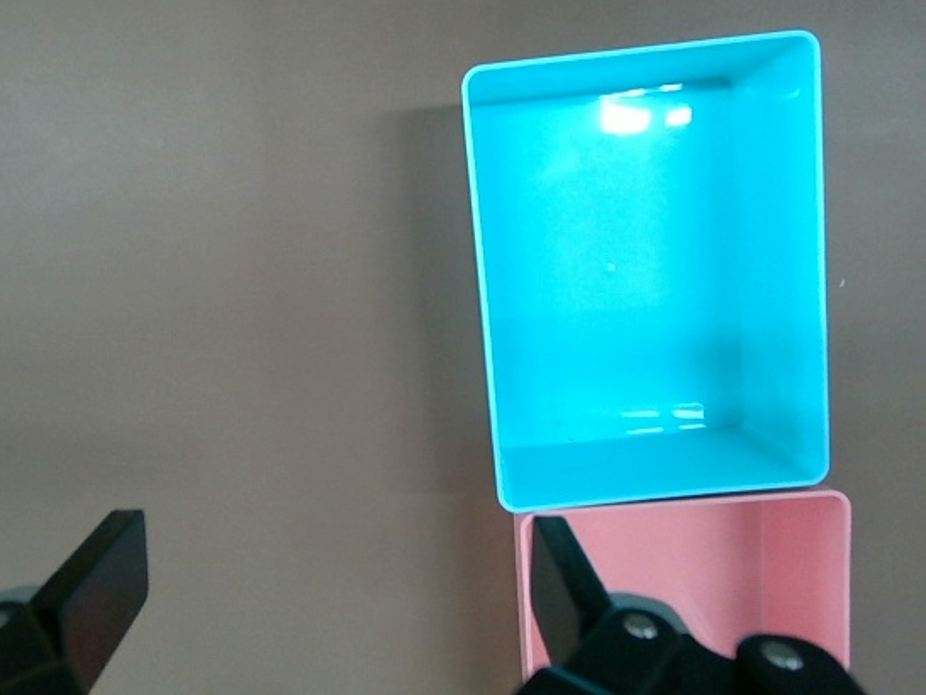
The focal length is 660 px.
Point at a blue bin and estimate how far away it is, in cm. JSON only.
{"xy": [648, 178], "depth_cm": 54.7}
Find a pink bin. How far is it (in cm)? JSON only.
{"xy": [747, 563], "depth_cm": 57.9}
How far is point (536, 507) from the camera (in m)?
0.477
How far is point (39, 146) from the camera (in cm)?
55.5
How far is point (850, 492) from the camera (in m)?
0.571
